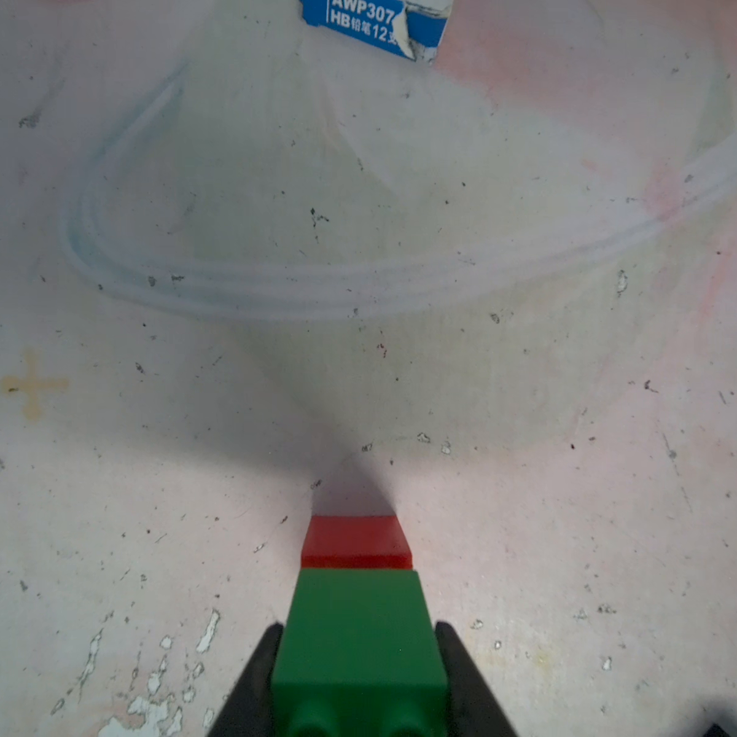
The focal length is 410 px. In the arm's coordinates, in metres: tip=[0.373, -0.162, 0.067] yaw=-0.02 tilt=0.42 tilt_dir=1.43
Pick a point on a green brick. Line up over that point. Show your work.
Green brick: pixel (356, 624)
Going straight down, the gripper lands at: (358, 628)
Offset right in the picture ≈ -0.001 m
Offset up in the picture ≈ 0.008 m
Picture right, in the arm's axes = (cos(yaw), sin(yaw)) = (cos(-0.02), sin(-0.02)) = (1.000, -0.020)
Picture up, in the arm's axes = (-sin(yaw), cos(yaw)) = (0.020, 1.000)
Move = offset right × picture right + offset up × picture up = -0.001 × (1.000, -0.020) + 0.008 × (0.020, 1.000) = (-0.001, 0.008) m
New position = tip + move = (0.373, -0.162) + (-0.001, 0.008) = (0.372, -0.154) m
Distance to move = √((-0.001)² + 0.008²) = 0.008 m
Lined up before the move (within 0.02 m)? 0.008 < 0.02, so yes
